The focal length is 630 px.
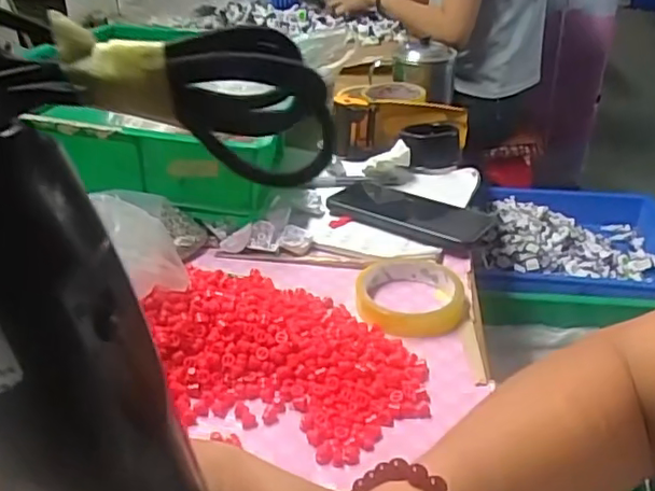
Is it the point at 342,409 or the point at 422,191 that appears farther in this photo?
the point at 422,191

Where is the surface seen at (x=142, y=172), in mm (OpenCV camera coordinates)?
(-189, -75, 650)

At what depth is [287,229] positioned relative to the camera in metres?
0.635

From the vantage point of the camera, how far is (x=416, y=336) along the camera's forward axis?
0.509 metres

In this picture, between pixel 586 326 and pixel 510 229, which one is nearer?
pixel 586 326

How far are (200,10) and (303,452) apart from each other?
4.915 feet

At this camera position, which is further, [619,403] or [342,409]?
[342,409]

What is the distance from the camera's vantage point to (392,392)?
443 mm

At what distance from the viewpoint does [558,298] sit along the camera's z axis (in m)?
0.977

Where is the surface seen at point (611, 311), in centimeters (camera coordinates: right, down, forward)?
(43.5, 10.2, 97.2)

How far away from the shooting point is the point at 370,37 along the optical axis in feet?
5.074

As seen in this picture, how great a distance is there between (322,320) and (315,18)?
1346 mm

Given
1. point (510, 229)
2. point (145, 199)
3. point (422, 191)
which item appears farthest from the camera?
point (510, 229)

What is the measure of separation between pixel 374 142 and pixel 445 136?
0.366ft

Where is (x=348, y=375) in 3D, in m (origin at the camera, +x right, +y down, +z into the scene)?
(0.015, 0.092, 0.449)

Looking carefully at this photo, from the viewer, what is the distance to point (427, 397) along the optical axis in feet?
1.466

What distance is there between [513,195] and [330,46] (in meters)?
0.759

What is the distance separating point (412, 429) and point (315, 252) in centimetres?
23.7

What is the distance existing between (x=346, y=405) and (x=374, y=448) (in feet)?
0.114

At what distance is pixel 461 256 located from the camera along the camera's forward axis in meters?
0.611

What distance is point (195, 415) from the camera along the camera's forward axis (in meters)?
0.439

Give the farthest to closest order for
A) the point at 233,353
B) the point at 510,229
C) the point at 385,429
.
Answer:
the point at 510,229, the point at 233,353, the point at 385,429

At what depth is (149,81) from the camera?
0.115 metres
